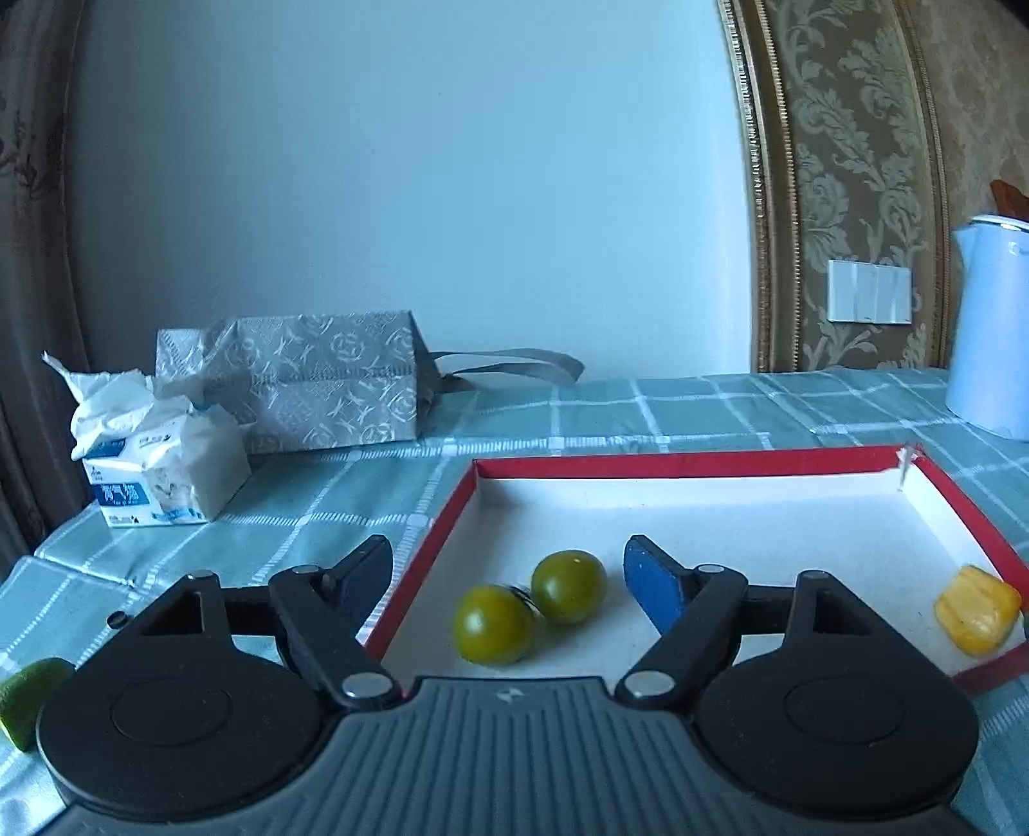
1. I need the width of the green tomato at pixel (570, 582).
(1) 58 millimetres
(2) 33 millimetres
2
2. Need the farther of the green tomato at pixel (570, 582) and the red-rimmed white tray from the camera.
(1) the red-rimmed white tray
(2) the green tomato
1
